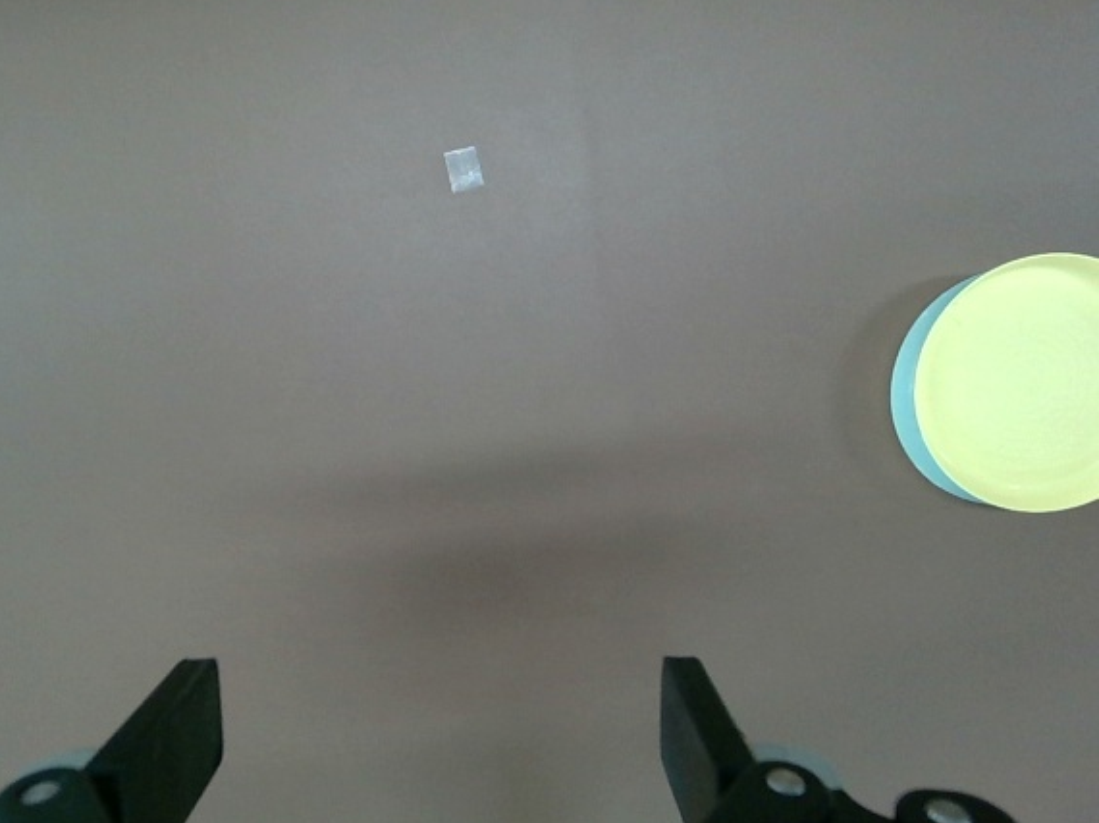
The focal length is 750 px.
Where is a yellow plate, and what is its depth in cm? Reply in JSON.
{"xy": [1007, 382], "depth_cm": 54.1}
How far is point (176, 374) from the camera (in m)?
0.584
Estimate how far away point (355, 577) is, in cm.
59.9
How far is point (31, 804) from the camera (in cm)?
10.1
